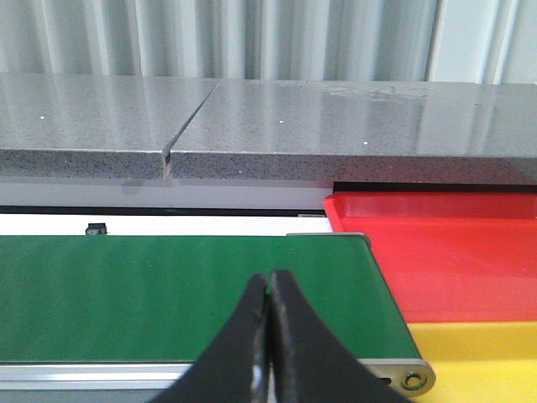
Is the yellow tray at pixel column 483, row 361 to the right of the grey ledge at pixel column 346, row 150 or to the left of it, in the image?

Right

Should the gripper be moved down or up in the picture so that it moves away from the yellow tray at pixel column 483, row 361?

Up

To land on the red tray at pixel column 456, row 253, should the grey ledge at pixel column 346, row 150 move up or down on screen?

Down

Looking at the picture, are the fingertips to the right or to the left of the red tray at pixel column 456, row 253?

Left

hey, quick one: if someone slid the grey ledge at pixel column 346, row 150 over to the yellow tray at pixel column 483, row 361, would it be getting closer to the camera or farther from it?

Closer

